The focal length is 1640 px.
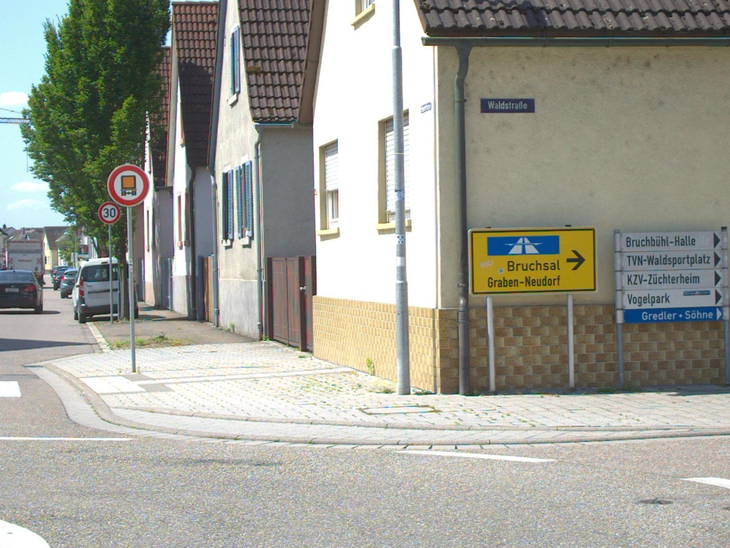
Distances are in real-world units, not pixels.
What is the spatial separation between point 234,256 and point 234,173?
195 centimetres

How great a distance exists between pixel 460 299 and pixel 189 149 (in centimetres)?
3331

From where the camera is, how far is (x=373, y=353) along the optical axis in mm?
21486

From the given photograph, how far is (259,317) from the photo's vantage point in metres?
33.7

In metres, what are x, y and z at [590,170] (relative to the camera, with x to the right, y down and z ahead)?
(2.42, -1.11, 17.65)

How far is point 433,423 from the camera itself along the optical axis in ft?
49.9

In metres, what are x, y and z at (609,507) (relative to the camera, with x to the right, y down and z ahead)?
(1.44, 1.37, 9.71)

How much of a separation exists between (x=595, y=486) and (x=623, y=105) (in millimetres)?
7710

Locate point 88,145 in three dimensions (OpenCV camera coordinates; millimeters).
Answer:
(-7639, -3517, 45171)

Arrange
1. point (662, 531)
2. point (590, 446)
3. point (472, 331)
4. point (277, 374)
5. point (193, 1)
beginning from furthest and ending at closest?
1. point (193, 1)
2. point (277, 374)
3. point (472, 331)
4. point (590, 446)
5. point (662, 531)

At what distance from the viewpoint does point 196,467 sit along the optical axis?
1229 centimetres

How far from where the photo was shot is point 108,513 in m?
9.51

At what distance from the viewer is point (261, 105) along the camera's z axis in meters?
32.5

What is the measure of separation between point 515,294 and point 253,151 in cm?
1754

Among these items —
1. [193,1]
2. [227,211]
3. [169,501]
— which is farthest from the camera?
[193,1]

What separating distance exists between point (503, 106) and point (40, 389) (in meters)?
7.38

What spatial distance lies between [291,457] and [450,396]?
4721 millimetres

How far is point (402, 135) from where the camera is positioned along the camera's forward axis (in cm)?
2037

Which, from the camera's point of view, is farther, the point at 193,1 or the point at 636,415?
the point at 193,1

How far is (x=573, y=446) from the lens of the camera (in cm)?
1387

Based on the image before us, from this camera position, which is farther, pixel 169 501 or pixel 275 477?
pixel 275 477

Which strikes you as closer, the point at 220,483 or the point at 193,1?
the point at 220,483

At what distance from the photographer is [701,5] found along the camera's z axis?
1793 cm
